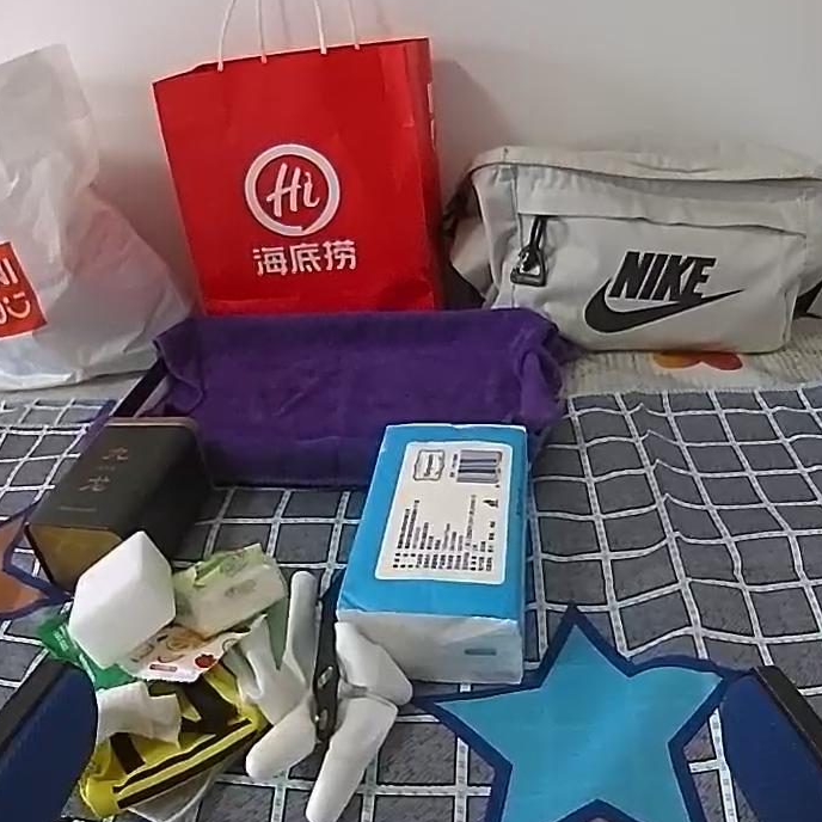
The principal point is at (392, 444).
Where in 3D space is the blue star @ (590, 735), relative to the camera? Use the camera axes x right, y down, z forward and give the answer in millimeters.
(87, 136, 333)

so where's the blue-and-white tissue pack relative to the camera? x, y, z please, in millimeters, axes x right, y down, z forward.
(14, 51, 371)

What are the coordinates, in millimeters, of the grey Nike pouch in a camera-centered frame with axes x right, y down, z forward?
(193, -177, 592)

